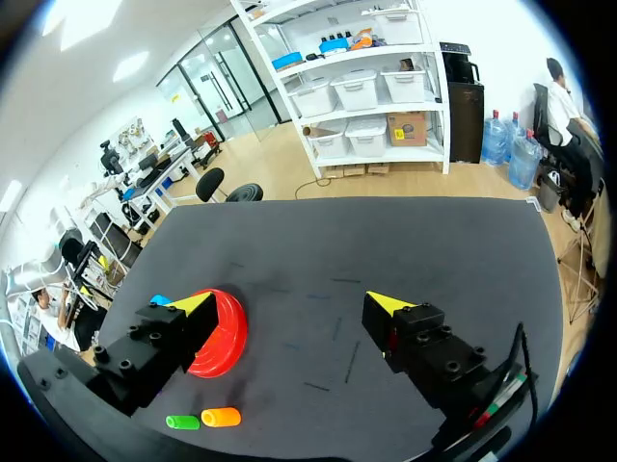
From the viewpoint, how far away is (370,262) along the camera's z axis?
11.56 inches

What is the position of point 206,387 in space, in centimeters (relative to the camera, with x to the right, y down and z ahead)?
(-14.9, 27.0, 23.2)

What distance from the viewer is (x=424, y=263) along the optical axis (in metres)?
0.252

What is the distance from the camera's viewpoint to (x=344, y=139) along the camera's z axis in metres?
1.422

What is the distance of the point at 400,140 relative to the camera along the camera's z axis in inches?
52.04

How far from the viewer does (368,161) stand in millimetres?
1391

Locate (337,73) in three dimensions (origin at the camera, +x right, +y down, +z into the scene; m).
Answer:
(0.339, -1.251, 1.320)

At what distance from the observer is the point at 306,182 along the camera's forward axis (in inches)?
72.25

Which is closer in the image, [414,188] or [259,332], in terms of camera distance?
[259,332]

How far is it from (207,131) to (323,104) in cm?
347.1

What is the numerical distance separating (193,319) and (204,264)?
40.2 cm

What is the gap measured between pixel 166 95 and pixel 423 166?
5202 mm

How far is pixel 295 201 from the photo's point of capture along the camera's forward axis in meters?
0.462

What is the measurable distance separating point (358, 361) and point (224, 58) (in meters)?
4.250

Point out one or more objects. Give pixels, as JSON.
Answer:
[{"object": "green cylinder", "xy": [181, 421]}, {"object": "blue cylinder", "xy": [159, 300]}]

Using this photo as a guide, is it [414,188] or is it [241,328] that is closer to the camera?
[241,328]

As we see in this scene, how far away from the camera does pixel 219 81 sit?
3.098 metres

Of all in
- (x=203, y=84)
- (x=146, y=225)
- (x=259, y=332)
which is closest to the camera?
(x=259, y=332)
